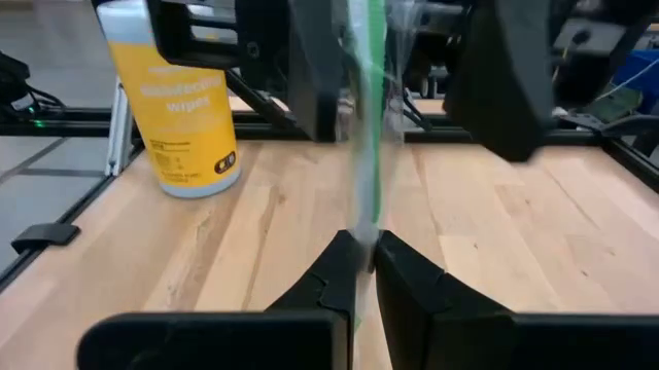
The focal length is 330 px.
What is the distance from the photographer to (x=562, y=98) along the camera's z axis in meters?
0.147

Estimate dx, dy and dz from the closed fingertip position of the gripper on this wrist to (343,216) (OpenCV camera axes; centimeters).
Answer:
(0.4, 1.7, 28.3)

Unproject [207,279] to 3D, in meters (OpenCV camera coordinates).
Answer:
(-0.119, 0.090, 0.319)

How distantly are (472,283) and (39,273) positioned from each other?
0.418 metres

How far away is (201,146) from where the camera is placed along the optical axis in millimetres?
383

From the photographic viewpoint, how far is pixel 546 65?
0.247 ft

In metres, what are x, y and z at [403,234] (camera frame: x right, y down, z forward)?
(0.079, 0.054, 0.367)

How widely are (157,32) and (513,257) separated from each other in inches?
14.08

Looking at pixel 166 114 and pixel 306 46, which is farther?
pixel 166 114

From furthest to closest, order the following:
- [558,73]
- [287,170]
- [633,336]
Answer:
[287,170] → [558,73] → [633,336]

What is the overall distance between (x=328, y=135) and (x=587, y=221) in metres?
0.439

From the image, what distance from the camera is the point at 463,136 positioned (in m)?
0.527

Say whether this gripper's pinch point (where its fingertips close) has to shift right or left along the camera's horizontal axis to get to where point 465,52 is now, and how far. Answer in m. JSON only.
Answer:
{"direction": "right", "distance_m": 0.035}

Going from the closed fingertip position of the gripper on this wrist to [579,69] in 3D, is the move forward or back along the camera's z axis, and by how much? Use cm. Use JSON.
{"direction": "forward", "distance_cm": 2.9}

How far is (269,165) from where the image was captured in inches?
18.93

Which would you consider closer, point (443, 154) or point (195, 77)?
point (195, 77)

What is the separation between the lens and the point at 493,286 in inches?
12.23

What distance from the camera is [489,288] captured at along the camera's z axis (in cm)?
30.9

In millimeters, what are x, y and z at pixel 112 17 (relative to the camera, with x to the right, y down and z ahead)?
(-203, -157, 306)

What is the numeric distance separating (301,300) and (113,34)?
14.25 inches

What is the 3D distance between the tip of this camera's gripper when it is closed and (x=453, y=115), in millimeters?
54

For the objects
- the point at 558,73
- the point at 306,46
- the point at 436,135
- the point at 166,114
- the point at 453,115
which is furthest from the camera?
the point at 436,135

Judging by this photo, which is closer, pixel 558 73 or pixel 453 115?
pixel 453 115

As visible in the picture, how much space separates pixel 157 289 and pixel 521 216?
401 mm

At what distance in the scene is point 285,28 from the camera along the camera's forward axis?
0.376 feet

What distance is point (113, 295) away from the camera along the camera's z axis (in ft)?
0.992

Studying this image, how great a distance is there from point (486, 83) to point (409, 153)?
42.9 centimetres
